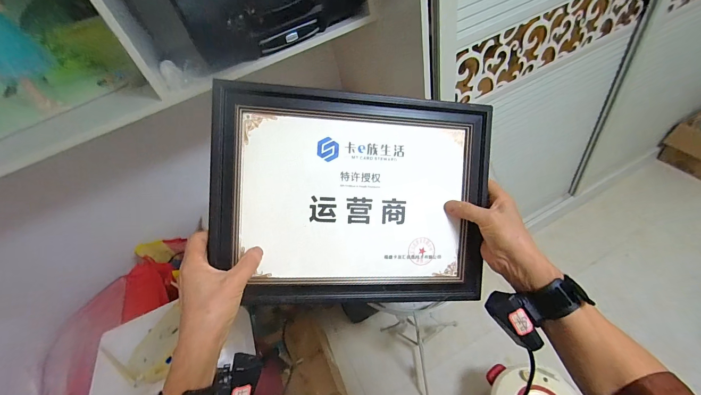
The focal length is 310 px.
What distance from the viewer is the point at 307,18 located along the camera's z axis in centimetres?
73.1

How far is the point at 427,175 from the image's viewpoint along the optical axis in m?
0.408

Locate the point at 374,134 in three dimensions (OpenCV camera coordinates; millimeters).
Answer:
(30, -79, 393)

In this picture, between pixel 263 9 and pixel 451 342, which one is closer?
pixel 263 9

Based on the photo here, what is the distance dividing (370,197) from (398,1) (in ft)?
1.987

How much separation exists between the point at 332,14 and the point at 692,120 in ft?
7.347

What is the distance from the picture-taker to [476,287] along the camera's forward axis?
1.365 ft

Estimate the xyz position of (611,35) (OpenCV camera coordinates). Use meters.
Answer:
(0.914, -0.566, 1.079)

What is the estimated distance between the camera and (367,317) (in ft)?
4.851

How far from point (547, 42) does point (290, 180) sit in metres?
0.994

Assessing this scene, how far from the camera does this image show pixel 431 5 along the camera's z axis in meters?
0.710

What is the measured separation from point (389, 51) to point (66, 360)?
1510 millimetres

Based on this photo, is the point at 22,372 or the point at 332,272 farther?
the point at 22,372

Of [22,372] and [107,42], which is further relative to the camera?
[22,372]

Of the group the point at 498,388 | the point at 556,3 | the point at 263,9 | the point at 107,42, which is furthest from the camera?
the point at 498,388

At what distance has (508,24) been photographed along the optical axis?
83.0cm

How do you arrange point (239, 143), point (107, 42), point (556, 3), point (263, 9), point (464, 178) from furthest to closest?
point (556, 3) > point (107, 42) > point (263, 9) > point (464, 178) > point (239, 143)

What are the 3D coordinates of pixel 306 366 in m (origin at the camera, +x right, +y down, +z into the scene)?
(-0.167, 0.635, 1.162)

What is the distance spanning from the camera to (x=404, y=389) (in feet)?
4.196

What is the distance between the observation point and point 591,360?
1.077ft

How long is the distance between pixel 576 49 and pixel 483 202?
3.261 feet

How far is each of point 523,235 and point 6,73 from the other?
43.85 inches

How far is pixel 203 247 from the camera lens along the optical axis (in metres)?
0.350
